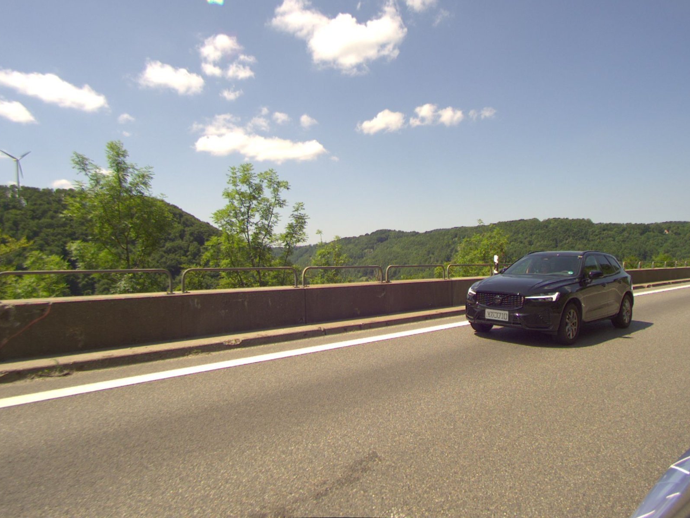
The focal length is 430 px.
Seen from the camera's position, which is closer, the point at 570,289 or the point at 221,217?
the point at 570,289

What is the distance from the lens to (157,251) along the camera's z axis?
575 inches

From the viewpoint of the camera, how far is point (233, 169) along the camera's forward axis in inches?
549

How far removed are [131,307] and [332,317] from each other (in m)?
3.98

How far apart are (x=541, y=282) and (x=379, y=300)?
3.65 meters

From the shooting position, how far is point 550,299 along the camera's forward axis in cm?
729

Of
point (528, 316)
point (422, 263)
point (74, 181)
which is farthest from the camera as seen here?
point (74, 181)

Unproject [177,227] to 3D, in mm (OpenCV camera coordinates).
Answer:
(-5946, -1067, 15154)

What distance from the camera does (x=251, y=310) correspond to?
7.82 meters

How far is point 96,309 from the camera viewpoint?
243 inches

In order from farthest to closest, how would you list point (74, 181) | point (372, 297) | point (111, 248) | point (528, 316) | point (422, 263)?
point (111, 248) > point (74, 181) > point (422, 263) > point (372, 297) > point (528, 316)

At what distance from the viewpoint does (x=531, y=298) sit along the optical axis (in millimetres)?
7365

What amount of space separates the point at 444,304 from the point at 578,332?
14.0 ft

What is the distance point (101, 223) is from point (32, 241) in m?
1.72

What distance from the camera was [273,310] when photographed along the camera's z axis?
812 cm

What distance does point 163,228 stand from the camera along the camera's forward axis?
1346cm

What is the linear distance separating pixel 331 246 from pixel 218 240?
6917 millimetres

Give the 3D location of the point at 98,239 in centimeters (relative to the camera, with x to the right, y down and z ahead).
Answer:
(-747, -57, 1291)

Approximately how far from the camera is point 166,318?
6.84 meters

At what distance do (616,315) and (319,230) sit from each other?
46.1ft

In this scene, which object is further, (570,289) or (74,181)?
(74,181)

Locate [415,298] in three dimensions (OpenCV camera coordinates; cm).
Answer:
(179, 96, 1090)

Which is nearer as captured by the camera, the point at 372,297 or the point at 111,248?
the point at 372,297
